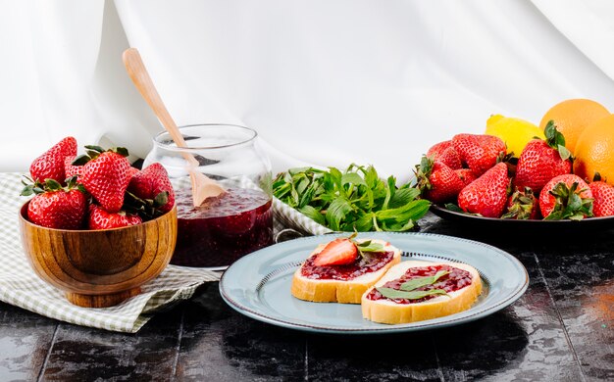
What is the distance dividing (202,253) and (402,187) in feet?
1.72

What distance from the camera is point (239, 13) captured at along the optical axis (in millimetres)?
3018

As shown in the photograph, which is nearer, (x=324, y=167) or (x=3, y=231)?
(x=3, y=231)

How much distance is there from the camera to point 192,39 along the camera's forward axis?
9.73 feet

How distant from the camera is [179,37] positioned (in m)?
2.95

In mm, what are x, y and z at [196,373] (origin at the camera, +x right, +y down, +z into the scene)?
(-180, 298, 1622)

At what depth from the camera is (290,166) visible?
9.21ft

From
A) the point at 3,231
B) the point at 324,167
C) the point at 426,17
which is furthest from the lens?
the point at 426,17

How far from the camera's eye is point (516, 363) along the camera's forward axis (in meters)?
1.62

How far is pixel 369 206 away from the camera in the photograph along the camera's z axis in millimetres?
2219

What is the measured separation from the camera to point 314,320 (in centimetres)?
171

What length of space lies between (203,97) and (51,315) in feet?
3.94

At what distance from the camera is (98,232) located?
167 centimetres

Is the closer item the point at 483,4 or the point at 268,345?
the point at 268,345

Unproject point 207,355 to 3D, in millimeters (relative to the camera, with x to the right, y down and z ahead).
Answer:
(-169, 279, 1690)

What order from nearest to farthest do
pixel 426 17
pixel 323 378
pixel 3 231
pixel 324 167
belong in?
pixel 323 378, pixel 3 231, pixel 324 167, pixel 426 17

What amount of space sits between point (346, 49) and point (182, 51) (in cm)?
55

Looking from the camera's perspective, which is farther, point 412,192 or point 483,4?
point 483,4

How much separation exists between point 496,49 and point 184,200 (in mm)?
1683

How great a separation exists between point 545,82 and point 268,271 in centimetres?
178

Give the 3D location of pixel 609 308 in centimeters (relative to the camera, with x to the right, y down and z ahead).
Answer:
(56, 22, 183)

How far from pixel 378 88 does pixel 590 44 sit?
28.0 inches

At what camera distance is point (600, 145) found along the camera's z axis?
7.20 ft
